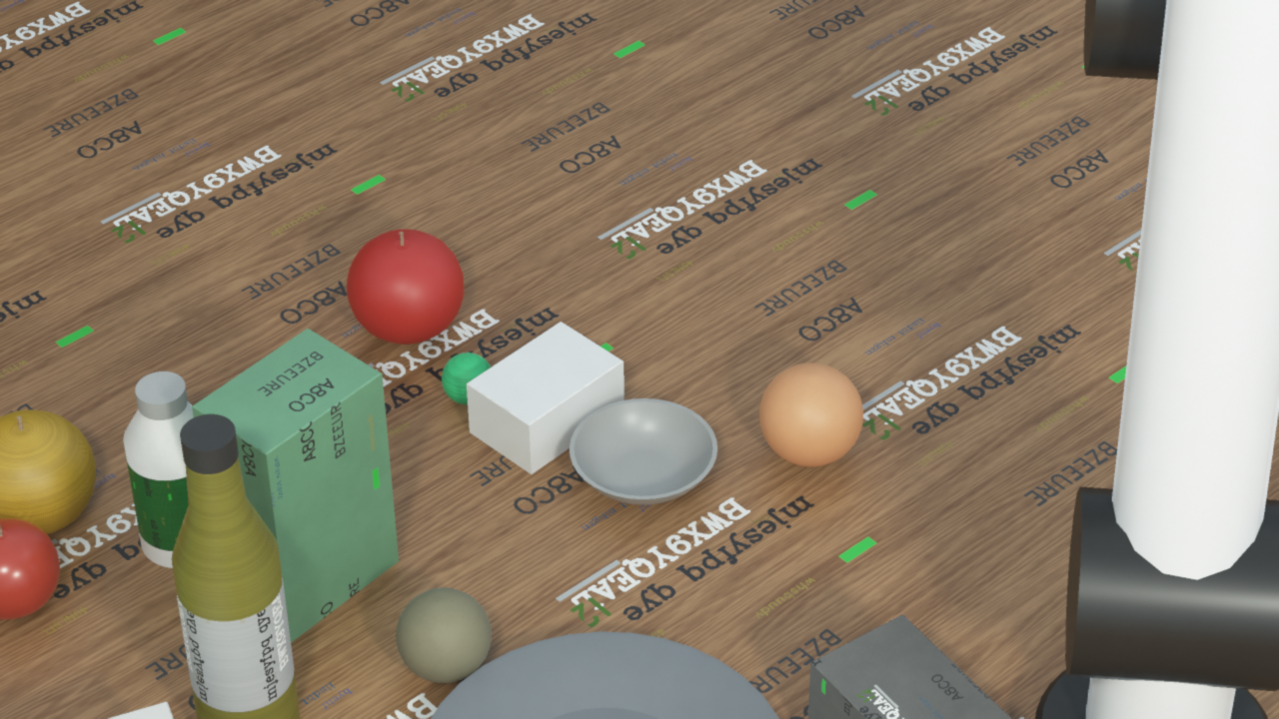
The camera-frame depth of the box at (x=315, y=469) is 1.73 m.
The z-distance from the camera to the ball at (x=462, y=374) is 1.93 m.
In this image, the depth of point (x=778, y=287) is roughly 2.04 m.
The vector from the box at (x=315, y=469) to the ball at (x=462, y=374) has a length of 0.22 m.
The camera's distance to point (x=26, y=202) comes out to 2.12 m.
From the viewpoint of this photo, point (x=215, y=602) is 1.64 m away.
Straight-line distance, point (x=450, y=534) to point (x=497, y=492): 0.05 m.
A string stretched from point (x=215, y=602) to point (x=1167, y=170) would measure 0.58 m.
